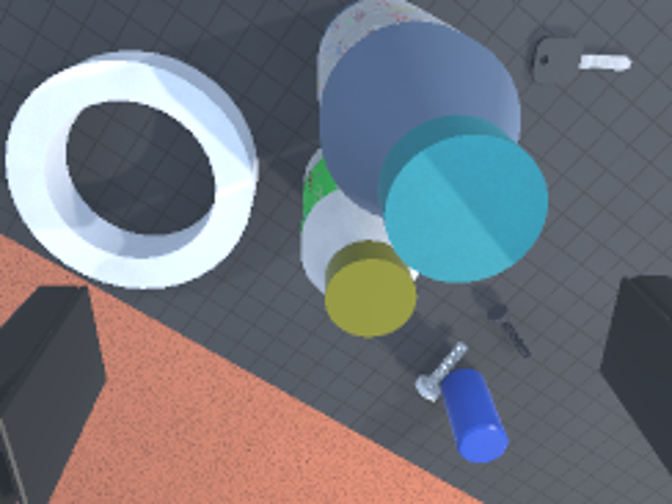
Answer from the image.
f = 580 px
Compared to the bottle at (447,163), how much farther from the lens is the bolt at (499,315) in cm? Round it. Tell me briefly.
=> Approximately 21 cm.
Is the gap between the camera and the key at (568,59) smaller than 60 cm?
=> Yes
what depth is the spot at (632,130) at
Answer in cm. Round it. Answer in a sentence.
=> The spot at (632,130) sits about 27 cm away.
Determine the distance from the key at (568,59) to the spot at (252,48). Answer in cm. Round it. Tell me briefly.
=> Around 14 cm, point to point.
